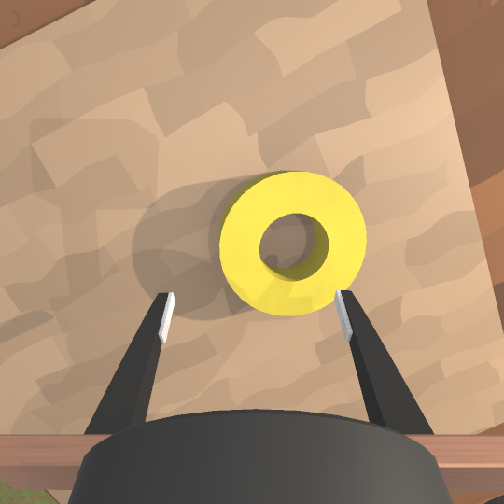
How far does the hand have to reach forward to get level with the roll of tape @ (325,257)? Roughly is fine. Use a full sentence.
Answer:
The approach-axis offset between the TCP and the roll of tape @ (325,257) is 3 cm.
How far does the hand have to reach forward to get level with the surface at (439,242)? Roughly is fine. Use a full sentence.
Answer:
The approach-axis offset between the TCP and the surface at (439,242) is 6 cm.
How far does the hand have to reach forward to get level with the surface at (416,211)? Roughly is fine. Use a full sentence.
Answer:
The approach-axis offset between the TCP and the surface at (416,211) is 6 cm.
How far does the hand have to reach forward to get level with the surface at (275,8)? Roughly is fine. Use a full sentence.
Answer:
The approach-axis offset between the TCP and the surface at (275,8) is 9 cm.
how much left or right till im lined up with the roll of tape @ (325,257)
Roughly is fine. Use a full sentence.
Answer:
The lateral move that lines the hand up with the roll of tape @ (325,257) is 3 cm right.
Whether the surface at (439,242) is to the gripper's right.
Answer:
Yes
